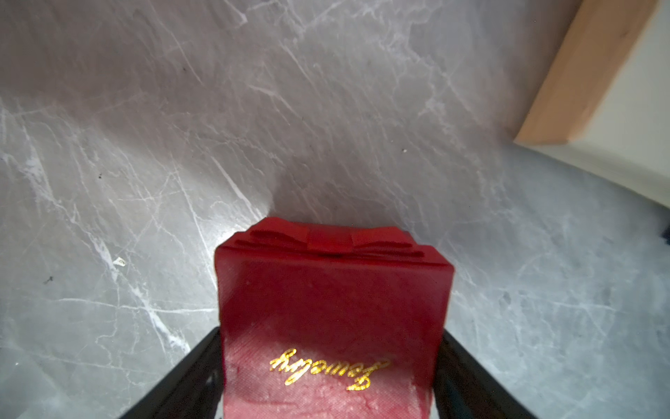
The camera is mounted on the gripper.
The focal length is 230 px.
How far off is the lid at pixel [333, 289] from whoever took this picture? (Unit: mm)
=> Along the camera's viewing axis, the lid at pixel [333, 289] is 82mm out.
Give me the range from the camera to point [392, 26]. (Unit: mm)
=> The range from the camera to point [392, 26] is 110mm.
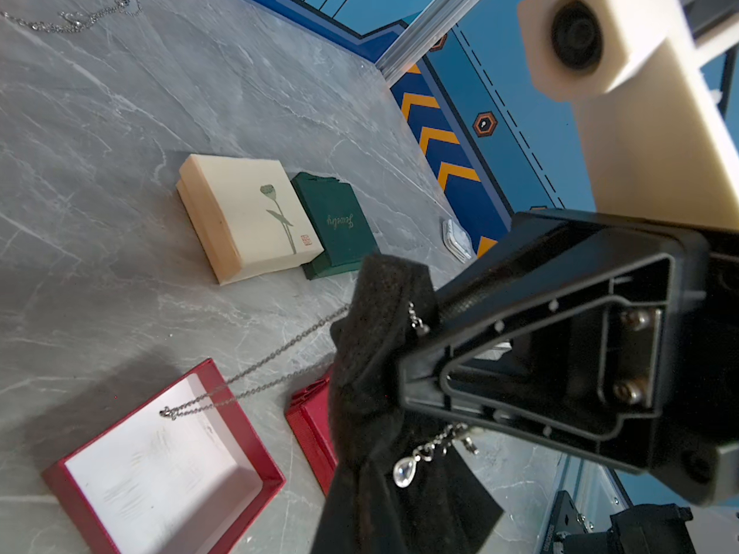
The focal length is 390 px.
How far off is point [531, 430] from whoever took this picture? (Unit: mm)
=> Along the camera's viewing axis, point [531, 430] is 120mm out.
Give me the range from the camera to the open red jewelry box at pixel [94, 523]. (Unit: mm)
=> The range from the camera to the open red jewelry box at pixel [94, 523] is 169mm.
